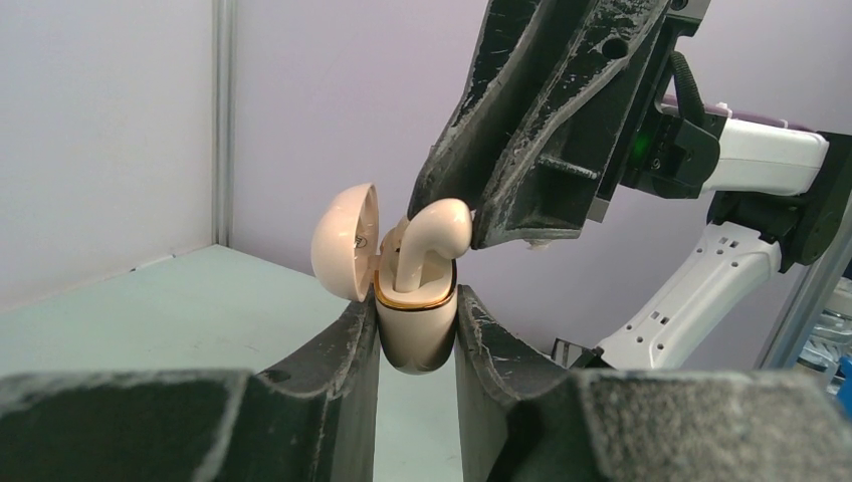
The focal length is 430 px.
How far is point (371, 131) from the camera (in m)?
0.779
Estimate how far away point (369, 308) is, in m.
0.118
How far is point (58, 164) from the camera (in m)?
0.609
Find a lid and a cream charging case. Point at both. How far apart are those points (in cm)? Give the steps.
Lid: pixel (345, 241), depth ~ 10.8 cm
Cream charging case: pixel (418, 311), depth ~ 11.0 cm
Offset across the image ~ 2.6 cm
Depth offset = 11.0 - 10.8 = 0.2 cm
Total distance = sqrt(offset across the image**2 + depth offset**2) = sqrt(2.6**2 + 0.2**2) = 2.6 cm
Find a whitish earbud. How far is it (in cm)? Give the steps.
Location: (439, 231)
Edge pixels: (398, 265), (469, 211)
Span in the image = sqrt((469 - 398)**2 + (265 - 211)**2) = 89 px
True span ~ 2.3 cm
Depth = focal length * true span / span in the image = 430 * 2.3 / 89 = 11.1 cm
